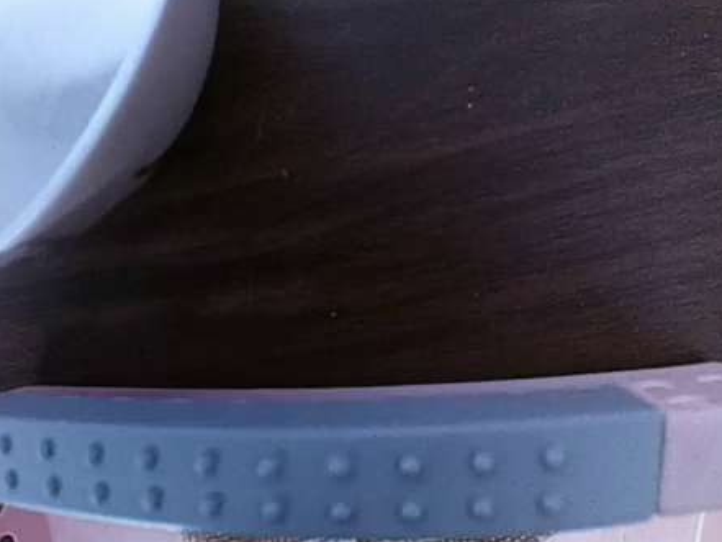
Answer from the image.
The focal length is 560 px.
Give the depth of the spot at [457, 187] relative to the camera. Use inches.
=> 5 inches
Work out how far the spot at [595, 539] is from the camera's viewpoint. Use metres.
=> 0.12 metres
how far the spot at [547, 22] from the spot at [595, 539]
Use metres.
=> 0.13 metres
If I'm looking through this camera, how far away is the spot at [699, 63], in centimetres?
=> 12 centimetres
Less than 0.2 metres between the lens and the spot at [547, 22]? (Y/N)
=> Y
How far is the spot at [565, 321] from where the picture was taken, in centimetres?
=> 13 centimetres
